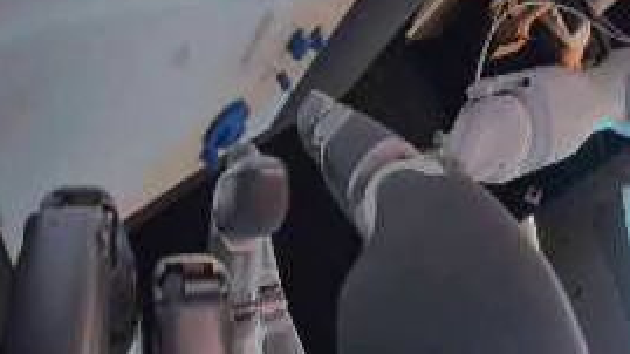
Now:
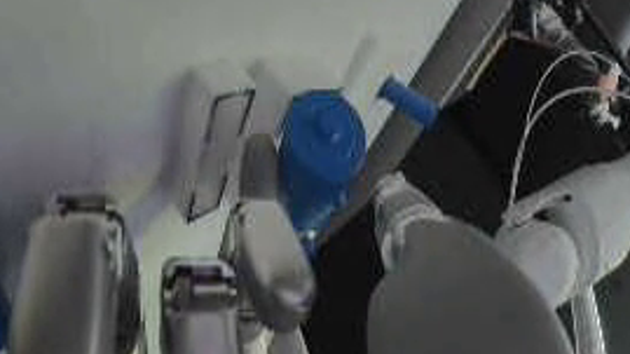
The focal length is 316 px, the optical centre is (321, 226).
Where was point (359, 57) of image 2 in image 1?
out of view
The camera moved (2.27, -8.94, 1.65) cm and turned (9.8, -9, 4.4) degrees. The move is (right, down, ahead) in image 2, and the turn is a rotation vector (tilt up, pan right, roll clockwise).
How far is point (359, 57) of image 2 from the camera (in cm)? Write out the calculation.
Same point in image 1: out of view, so can't triangulate
Depth: about 17.6 cm
